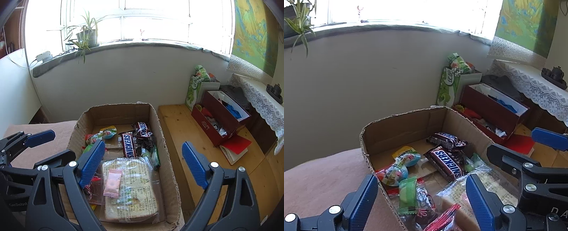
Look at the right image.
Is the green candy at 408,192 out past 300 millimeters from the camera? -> No.
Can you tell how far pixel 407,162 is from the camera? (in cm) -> 23.2 centimeters, roughly.
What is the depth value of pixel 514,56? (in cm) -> Pixel 514,56 sits about 111.6 centimeters away.
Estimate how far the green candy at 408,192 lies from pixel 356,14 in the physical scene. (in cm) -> Close to 132.4 centimeters.
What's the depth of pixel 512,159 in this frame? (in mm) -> I'd say 113 millimeters.
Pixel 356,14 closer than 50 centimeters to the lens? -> No.
